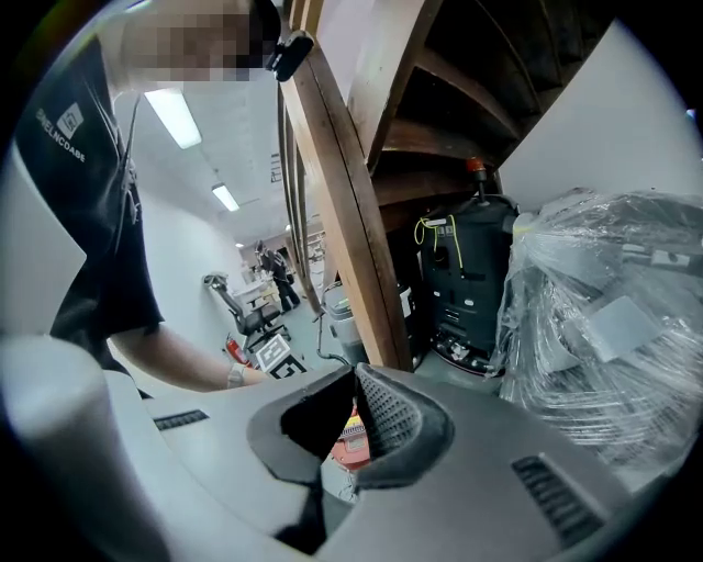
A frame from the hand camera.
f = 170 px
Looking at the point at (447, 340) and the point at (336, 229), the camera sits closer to the point at (336, 229).
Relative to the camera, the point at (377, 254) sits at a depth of 53.6 cm.
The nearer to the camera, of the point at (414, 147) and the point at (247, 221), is the point at (414, 147).
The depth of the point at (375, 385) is 8.4 cm.
